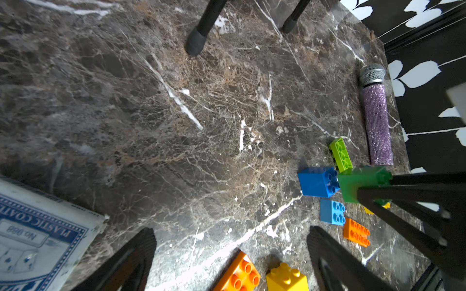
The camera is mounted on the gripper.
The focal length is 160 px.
Q: If the gripper slid straight sideways into the green block seen at column 337, row 146, which side of the green block seen at column 337, row 146, as the camera sees it, would take the hit, right or left?
A: Left
Q: In photo terms, if a rope tied to the green block seen at column 337, row 146 is pulled leftwards, does the green block seen at column 337, row 146 move toward the centre or away from the centre?
A: Toward the centre
